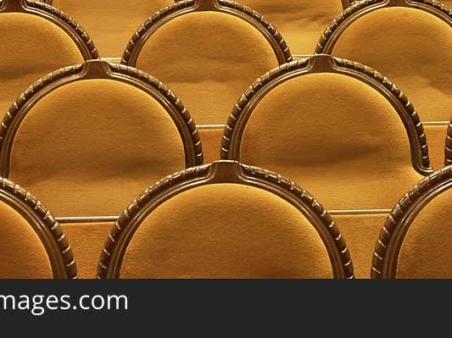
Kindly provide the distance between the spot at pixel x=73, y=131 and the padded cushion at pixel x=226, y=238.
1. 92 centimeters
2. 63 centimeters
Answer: 2
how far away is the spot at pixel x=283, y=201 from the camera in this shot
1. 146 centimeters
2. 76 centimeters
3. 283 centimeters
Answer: 3
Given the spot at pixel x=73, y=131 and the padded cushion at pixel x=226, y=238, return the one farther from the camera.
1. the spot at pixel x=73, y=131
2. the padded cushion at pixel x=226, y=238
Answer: 1
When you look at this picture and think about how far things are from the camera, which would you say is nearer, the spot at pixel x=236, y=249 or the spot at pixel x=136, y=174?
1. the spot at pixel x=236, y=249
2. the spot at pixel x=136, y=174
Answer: 1
